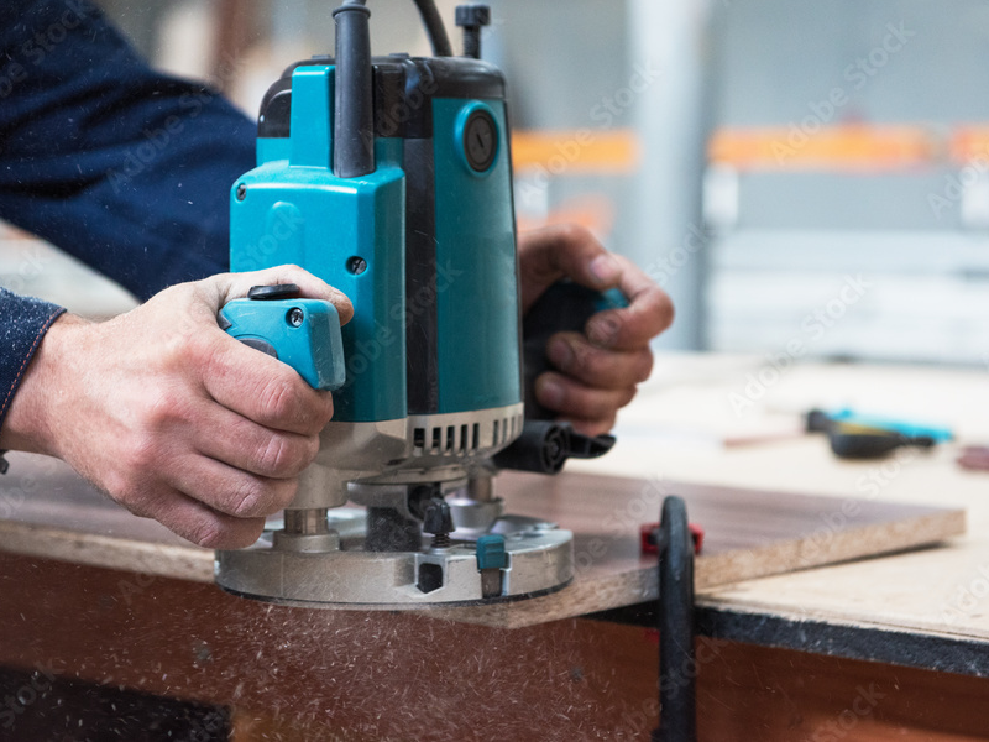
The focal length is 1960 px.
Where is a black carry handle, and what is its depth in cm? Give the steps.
Location: (539, 419)
Edge pixels: (539, 471), (569, 281)
Apparent size = √((569 - 539)² + (471 - 281)²) = 192 px
Real size ≈ 11.1 cm
Depth = focal length · real size / apparent size = 1960 · 11.1 / 192 = 113.3 cm
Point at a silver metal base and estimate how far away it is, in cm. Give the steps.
Location: (398, 569)
Edge pixels: (215, 576), (571, 562)
Apparent size = √((571 - 215)² + (576 - 562)²) = 356 px
Real size ≈ 16.4 cm
Depth = focal length · real size / apparent size = 1960 · 16.4 / 356 = 90.3 cm
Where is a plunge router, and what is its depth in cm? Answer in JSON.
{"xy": [408, 334], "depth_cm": 90.4}
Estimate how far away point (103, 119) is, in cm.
101.5
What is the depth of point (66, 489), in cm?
106.4
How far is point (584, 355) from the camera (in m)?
1.11
